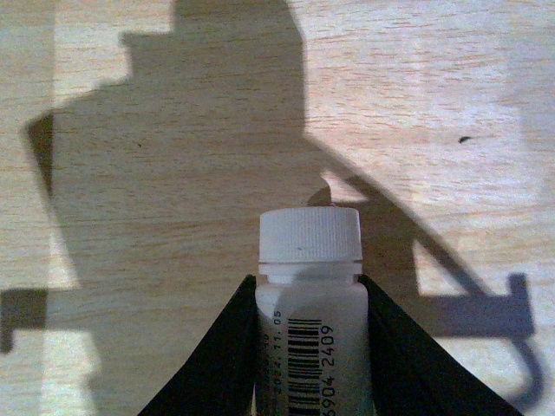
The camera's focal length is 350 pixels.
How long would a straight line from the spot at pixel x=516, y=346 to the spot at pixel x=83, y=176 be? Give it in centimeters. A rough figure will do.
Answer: roughly 15 cm
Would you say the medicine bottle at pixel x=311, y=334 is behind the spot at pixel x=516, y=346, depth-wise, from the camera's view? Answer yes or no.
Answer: No
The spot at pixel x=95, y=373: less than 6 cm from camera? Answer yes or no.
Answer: No
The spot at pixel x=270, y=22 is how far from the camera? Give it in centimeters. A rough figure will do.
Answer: That's 12 cm.
